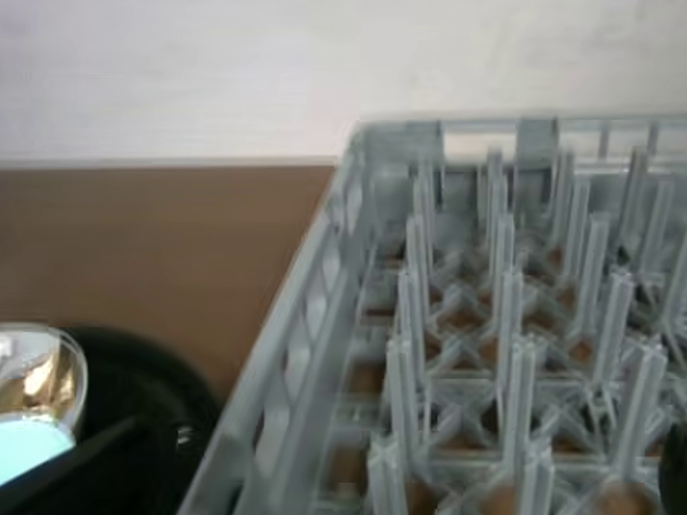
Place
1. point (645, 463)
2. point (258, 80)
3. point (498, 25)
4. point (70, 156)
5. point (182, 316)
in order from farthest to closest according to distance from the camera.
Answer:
point (70, 156) → point (258, 80) → point (498, 25) → point (182, 316) → point (645, 463)

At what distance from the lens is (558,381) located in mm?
295

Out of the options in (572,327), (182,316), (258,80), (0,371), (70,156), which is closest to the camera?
(572,327)

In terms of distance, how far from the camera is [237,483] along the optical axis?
19.5 cm

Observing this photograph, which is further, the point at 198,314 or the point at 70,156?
the point at 70,156

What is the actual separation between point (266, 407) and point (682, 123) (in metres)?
0.41

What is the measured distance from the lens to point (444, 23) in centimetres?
53.7

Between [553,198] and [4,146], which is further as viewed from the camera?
[4,146]

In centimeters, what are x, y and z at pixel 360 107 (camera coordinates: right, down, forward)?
(2.1, -17.2, 60.3)

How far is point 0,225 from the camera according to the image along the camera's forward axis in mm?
615

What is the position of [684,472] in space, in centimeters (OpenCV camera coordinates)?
(5.7, 3.6, 8.1)

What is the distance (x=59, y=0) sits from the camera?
24.20 inches

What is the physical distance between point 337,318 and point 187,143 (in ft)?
1.44

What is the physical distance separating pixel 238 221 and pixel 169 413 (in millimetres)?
255

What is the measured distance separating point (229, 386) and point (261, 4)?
1.355 feet

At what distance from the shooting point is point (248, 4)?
0.57 m

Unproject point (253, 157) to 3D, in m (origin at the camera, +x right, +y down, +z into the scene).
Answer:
(-0.108, -0.123, 0.667)

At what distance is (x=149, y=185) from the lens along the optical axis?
0.66 m

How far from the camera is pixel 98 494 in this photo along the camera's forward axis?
0.270 ft

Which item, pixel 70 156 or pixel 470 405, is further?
pixel 70 156

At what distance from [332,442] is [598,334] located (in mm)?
157

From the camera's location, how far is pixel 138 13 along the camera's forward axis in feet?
1.98

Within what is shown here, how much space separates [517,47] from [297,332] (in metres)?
0.43
